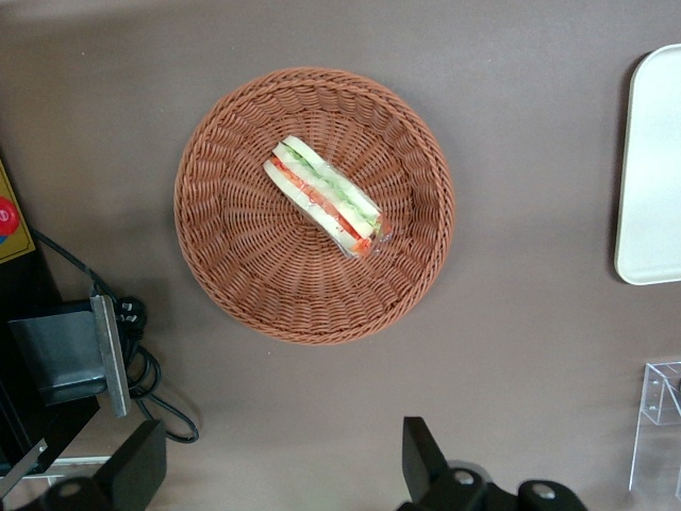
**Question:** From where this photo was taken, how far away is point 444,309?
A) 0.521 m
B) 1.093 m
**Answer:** A) 0.521 m

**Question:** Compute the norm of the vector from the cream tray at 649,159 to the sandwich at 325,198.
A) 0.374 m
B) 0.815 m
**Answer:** A) 0.374 m

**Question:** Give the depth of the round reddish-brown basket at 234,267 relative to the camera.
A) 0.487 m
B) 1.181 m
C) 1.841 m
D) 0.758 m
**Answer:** A) 0.487 m

